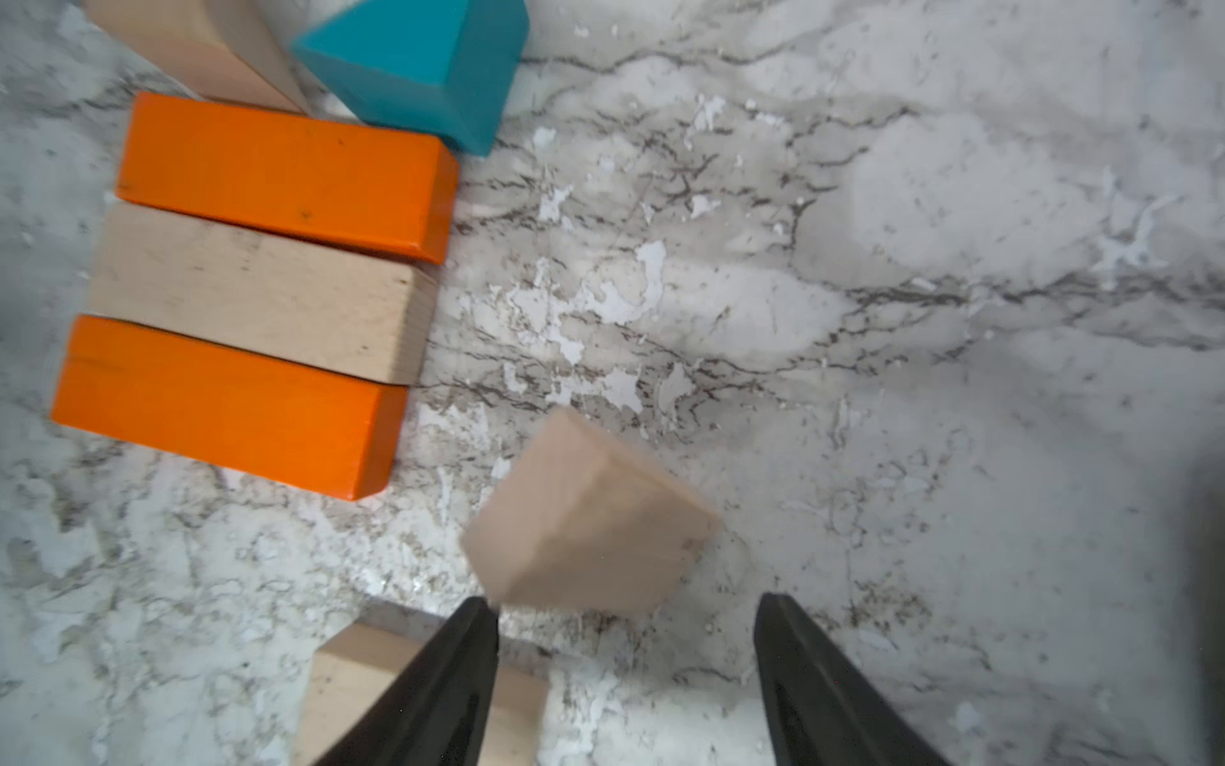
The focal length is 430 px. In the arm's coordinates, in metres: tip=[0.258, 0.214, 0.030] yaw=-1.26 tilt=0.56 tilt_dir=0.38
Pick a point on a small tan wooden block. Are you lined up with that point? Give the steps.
Small tan wooden block: at (265, 293)
Going straight down, the gripper lands at: (615, 618)
Offset right in the image ~ -0.090 m
Offset up in the image ~ 0.072 m
Image right, in the arm's axes = (cos(yaw), sin(yaw)) = (cos(-1.26), sin(-1.26)) = (0.306, -0.952)
Image up, in the arm's axes = (-sin(yaw), cos(yaw)) = (0.952, 0.306)
Move = offset right * image right + offset up * image up = -0.090 * (0.306, -0.952) + 0.072 * (0.952, 0.306) = (0.041, 0.108) m
Goal = tip + move = (0.258, 0.214) + (0.041, 0.108) = (0.299, 0.322) m
Distance to move = sqrt(0.041**2 + 0.108**2) = 0.116 m
Lined up (within 0.02 m)? 0.116 >= 0.02, so no
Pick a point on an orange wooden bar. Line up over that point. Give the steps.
Orange wooden bar: at (295, 424)
Going straight down, the gripper lands at: (615, 618)
Offset right in the image ~ -0.080 m
Offset up in the image ~ 0.041 m
Image right, in the arm's axes = (cos(yaw), sin(yaw)) = (cos(-1.26), sin(-1.26)) = (0.306, -0.952)
Image up, in the arm's axes = (-sin(yaw), cos(yaw)) = (0.952, 0.306)
Move = offset right * image right + offset up * image up = -0.080 * (0.306, -0.952) + 0.041 * (0.952, 0.306) = (0.015, 0.089) m
Goal = tip + move = (0.258, 0.214) + (0.015, 0.089) = (0.273, 0.303) m
Distance to move = sqrt(0.015**2 + 0.089**2) = 0.090 m
Lined up before moving (within 0.02 m)? 0.090 >= 0.02, so no
